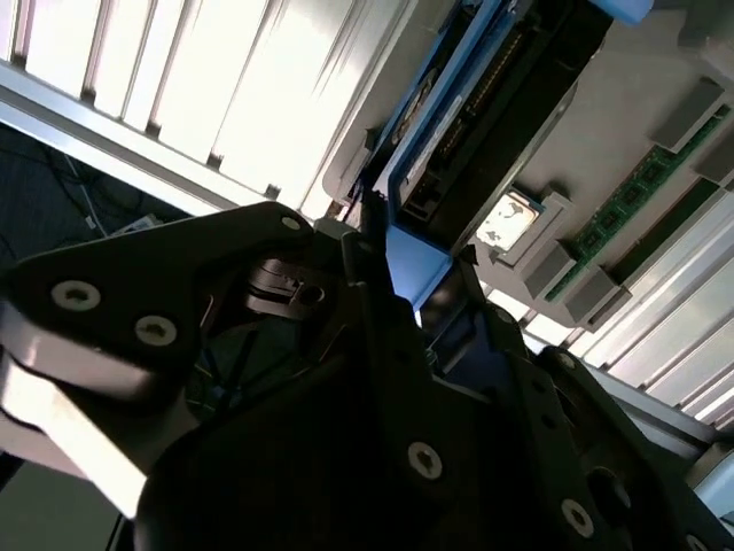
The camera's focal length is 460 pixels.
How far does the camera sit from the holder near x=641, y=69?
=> About 23.9 centimetres
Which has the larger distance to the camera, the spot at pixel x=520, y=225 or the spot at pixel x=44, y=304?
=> The spot at pixel x=520, y=225
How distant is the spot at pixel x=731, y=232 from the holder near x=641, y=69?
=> About 13.0 centimetres
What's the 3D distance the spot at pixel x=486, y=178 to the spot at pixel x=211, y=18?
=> About 19.7 centimetres
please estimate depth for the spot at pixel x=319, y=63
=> About 24.9 centimetres
